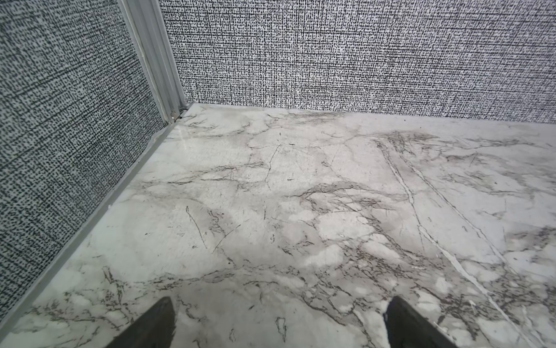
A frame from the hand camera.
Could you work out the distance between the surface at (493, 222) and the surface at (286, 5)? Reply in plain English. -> ~0.400 m
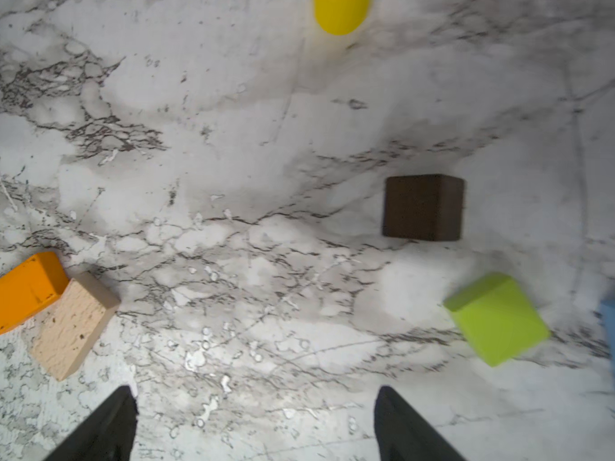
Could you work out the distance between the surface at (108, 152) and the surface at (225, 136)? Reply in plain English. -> ~0.076 m
